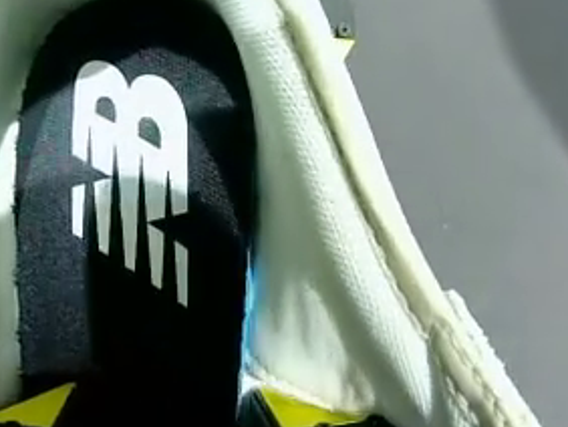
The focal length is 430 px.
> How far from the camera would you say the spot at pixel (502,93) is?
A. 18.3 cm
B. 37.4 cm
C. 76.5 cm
A. 18.3 cm
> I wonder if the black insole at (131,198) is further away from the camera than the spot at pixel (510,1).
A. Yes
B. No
B. No
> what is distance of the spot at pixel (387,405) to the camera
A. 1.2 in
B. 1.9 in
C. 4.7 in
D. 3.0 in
D. 3.0 in
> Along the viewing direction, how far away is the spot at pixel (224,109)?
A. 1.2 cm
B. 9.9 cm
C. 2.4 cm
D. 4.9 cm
B. 9.9 cm
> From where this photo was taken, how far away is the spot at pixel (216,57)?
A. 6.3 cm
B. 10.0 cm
B. 10.0 cm
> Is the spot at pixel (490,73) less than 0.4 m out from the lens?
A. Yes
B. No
A. Yes
